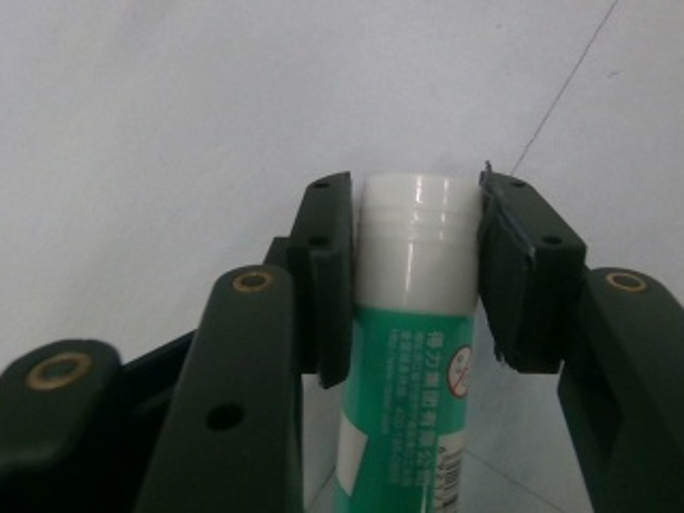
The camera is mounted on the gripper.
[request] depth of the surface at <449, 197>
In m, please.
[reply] It's roughly 0.081 metres from the lens.
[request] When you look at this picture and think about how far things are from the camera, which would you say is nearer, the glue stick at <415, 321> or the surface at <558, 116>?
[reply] The glue stick at <415, 321> is the nearer one.
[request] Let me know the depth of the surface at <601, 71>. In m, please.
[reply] It's about 0.105 metres away.
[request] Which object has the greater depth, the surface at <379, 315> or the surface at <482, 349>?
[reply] The surface at <482, 349>, I'd say.
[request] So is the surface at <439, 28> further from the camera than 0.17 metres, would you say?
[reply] no
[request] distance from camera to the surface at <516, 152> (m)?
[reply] It's roughly 0.106 metres from the lens.
